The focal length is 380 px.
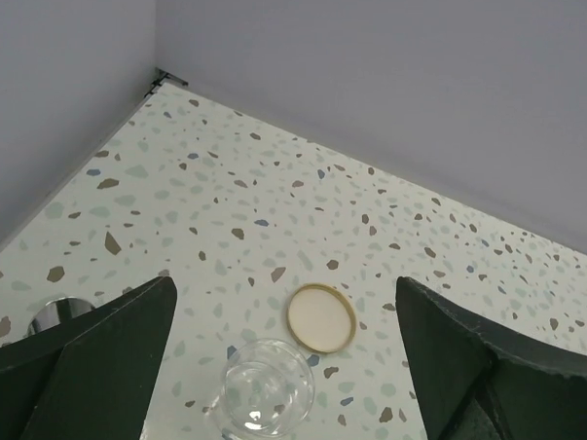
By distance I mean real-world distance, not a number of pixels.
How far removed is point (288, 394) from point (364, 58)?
47.6 cm

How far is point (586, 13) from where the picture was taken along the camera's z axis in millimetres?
468

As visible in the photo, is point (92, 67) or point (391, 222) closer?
point (92, 67)

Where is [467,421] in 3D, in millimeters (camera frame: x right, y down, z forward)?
(40, 46, 84)

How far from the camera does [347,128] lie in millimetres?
662

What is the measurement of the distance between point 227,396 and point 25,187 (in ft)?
1.055

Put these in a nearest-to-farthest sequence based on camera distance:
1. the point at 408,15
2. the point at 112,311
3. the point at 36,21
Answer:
the point at 112,311, the point at 36,21, the point at 408,15

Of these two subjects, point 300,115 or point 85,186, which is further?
point 300,115

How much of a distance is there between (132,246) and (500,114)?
0.565 meters

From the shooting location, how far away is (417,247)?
1.888 ft

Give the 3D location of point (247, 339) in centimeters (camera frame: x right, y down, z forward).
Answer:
(-4.9, 12.7, 40.6)

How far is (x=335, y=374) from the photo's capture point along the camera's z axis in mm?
410

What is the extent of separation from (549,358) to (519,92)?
1.984 feet

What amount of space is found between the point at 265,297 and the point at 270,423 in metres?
0.135

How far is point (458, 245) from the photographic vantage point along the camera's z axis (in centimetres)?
60.8

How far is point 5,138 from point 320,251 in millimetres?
369

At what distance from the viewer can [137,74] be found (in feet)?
1.996

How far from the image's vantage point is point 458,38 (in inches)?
20.57

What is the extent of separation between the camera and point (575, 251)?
2.301 feet

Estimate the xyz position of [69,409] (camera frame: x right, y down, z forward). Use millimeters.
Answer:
(-48, 41, 82)

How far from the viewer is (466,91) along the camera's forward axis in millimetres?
571

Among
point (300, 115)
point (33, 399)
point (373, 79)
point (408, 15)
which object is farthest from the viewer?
point (300, 115)

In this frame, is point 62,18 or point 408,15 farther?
point 408,15
